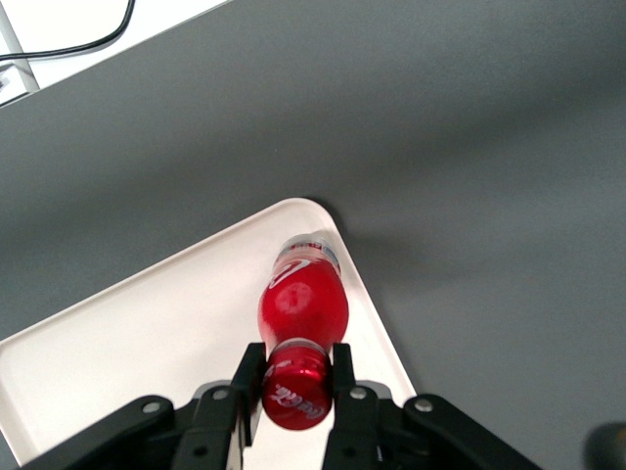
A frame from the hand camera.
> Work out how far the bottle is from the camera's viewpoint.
~178 mm.
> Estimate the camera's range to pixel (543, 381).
~326 mm.
